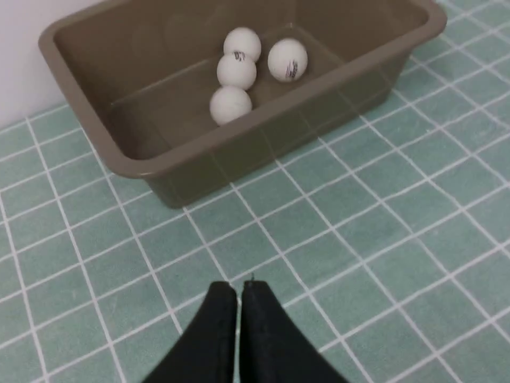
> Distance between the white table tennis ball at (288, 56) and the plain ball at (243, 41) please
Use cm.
It comes to 5.1 cm.
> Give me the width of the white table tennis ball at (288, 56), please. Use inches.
About 1.5 in across.
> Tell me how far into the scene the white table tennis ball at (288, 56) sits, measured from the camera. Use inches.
Its depth is about 18.2 in.
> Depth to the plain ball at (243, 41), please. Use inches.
It's 18.9 in away.
